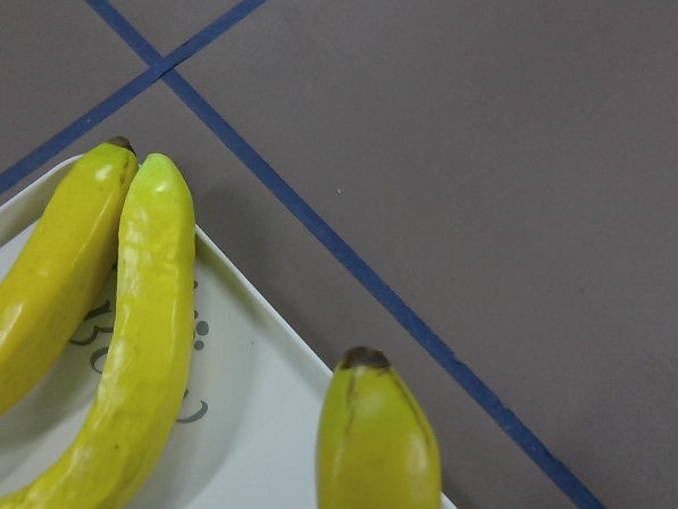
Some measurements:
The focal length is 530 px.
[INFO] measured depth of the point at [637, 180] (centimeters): 31
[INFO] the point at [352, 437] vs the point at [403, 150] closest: point at [352, 437]
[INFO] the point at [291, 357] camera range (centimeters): 27
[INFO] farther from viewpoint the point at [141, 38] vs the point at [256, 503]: point at [141, 38]
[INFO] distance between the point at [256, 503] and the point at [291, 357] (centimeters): 7
